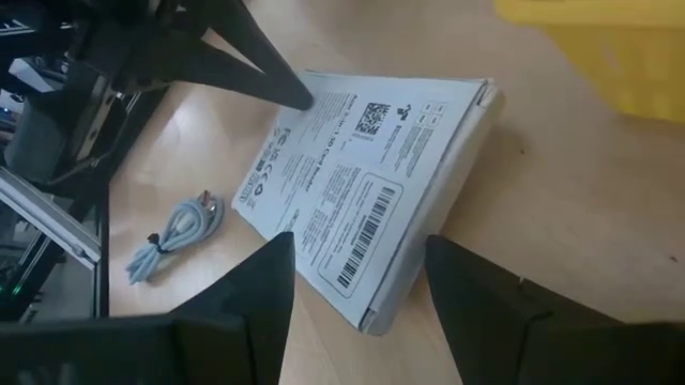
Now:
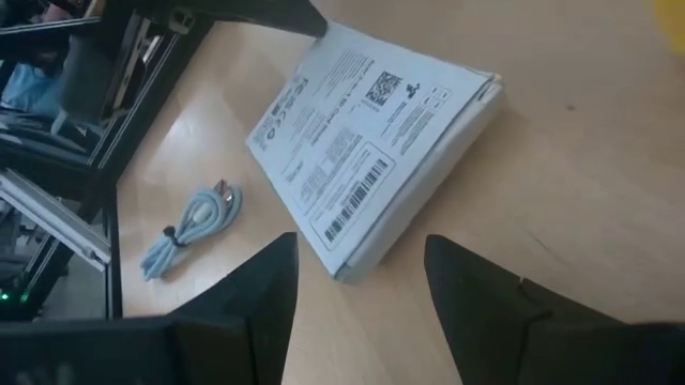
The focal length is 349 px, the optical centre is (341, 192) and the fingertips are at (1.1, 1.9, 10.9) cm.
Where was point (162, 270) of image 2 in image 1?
[147, 273]
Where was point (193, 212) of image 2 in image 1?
[177, 221]
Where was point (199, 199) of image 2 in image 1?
[183, 209]
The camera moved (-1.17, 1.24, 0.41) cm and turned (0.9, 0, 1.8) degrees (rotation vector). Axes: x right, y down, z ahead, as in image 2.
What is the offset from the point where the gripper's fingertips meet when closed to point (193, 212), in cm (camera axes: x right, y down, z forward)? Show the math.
Match in image 1: (177, 221)
Lens distortion: small
Without the rotation = (177, 221) rotated by (-0.9, 0, -1.8) degrees = (178, 232)
Parallax in y = 232 - 212 = 20 px
Pixels from centre = 232 - 192 = 40 px
Depth = (focal length * move down - pixels from centre * move ahead) / parallax = (349 * 1.24 - 40 * 0.41) / 20 = (432.76 - 16.4) / 20 = 416.36 / 20 = 20.8 cm
Right of the camera = (x - centre x) * depth / focal length = (193 - 341) * 20.8 / 349 = -8.8 cm
Down from the camera = (y - centre y) * depth / focal length = (212 - 192) * 20.8 / 349 = 1.2 cm
From the fingertips = (right, down, depth) - fingertips = (-8.8, 1.2, 20.8) - (1.1, 1.9, 10.9) = (-9.9, -0.7, 9.9) cm
Would the fingertips close on that exact spot? no
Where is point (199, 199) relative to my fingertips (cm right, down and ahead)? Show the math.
Match in image 1: (183, 209)
Lens distortion: small
Without the rotation = (183, 209) rotated by (-0.9, 0, -1.8) degrees = (184, 219)
Parallax in y = 219 - 199 = 20 px
Pixels from centre = 219 - 192 = 27 px
Depth = (focal length * move down - pixels from centre * move ahead) / parallax = (349 * 1.24 - 27 * 0.41) / 20 = (432.76 - 11.07) / 20 = 421.69 / 20 = 21.1 cm
Right of the camera = (x - centre x) * depth / focal length = (199 - 341) * 21.1 / 349 = -8.6 cm
Down from the camera = (y - centre y) * depth / focal length = (199 - 192) * 21.1 / 349 = 0.4 cm
From the fingertips = (right, down, depth) - fingertips = (-8.6, 0.4, 21.1) - (1.1, 1.9, 10.9) = (-9.7, -1.5, 10.2) cm
Would the fingertips close on that exact spot? no
